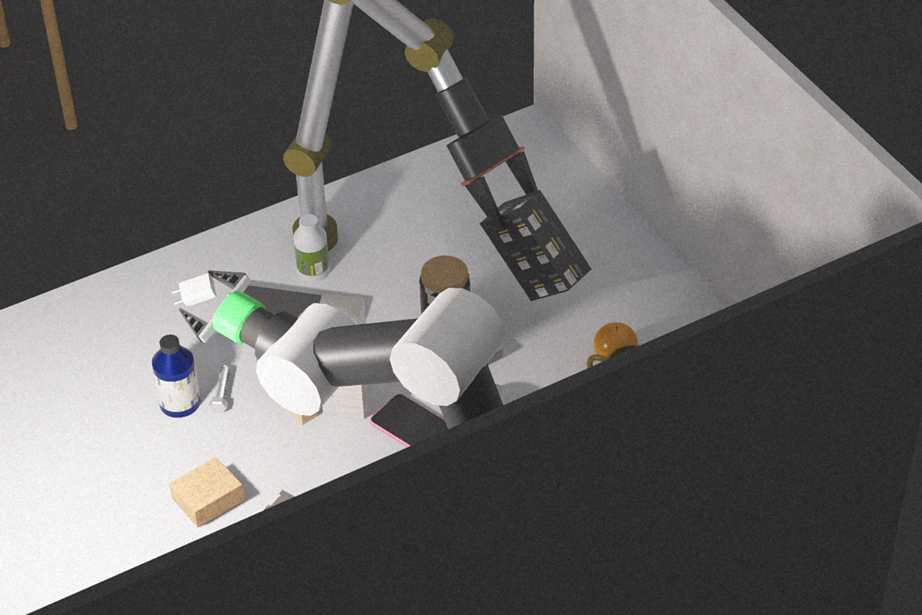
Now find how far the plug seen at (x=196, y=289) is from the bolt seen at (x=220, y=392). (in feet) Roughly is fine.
1

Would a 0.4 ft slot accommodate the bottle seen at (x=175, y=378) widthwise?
Yes.

